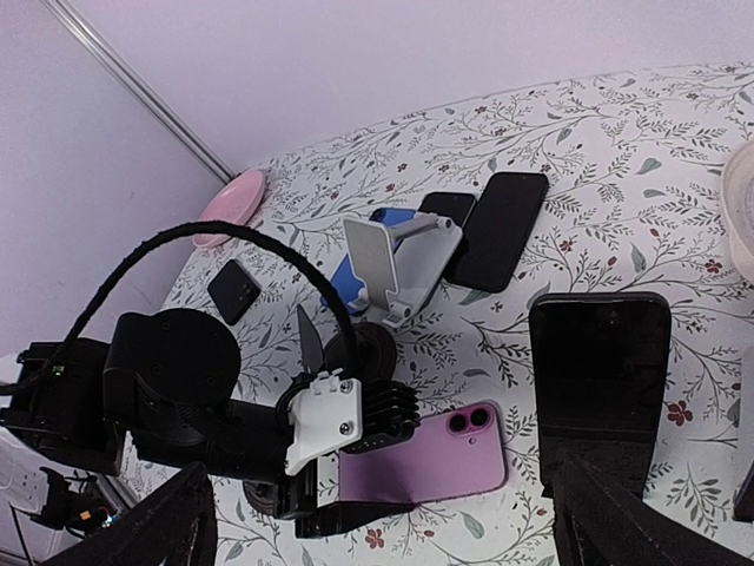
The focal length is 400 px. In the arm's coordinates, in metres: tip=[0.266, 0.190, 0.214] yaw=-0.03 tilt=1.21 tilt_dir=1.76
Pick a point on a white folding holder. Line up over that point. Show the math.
White folding holder: pixel (417, 260)
Spot straight below the gripper: (535, 523)
Error right in the picture ~ -0.062 m
Error up in the picture ~ 0.261 m
Picture right, in the arm's axes = (cos(yaw), sin(yaw)) = (cos(-0.03), sin(-0.03)) = (1.000, -0.030)
Picture up, in the arm's axes = (-sin(yaw), cos(yaw)) = (0.030, 1.000)
Move = error right * picture right + error up * picture up = -0.062 * (1.000, -0.030) + 0.261 * (0.030, 1.000) = (-0.054, 0.263) m
New position = tip + move = (0.266, 0.190) + (-0.054, 0.263) = (0.212, 0.453) m
Length of the move = sqrt((-0.054)**2 + 0.263**2) = 0.268 m
Lined up before moving (within 0.02 m)? 0.268 >= 0.02, so no
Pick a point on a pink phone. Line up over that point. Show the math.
Pink phone: pixel (451, 459)
Spot straight below the gripper: (535, 523)
Error right in the picture ~ -0.056 m
Error up in the picture ~ 0.061 m
Picture right, in the arm's axes = (cos(yaw), sin(yaw)) = (cos(-0.03), sin(-0.03)) = (1.000, -0.030)
Picture up, in the arm's axes = (-sin(yaw), cos(yaw)) = (0.030, 1.000)
Move = error right * picture right + error up * picture up = -0.056 * (1.000, -0.030) + 0.061 * (0.030, 1.000) = (-0.054, 0.063) m
New position = tip + move = (0.266, 0.190) + (-0.054, 0.063) = (0.212, 0.253) m
Length of the move = sqrt((-0.054)**2 + 0.063**2) = 0.083 m
Lined up before moving (within 0.02 m)? 0.083 >= 0.02, so no
